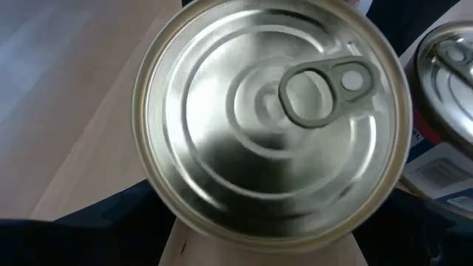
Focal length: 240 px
Q: TCP to the lid @ <273, 118>, side/vertical/depth components in metres? Round it. Tell me briefly.
A: Roughly 0.00 m right, 0.04 m up and 0.03 m back.
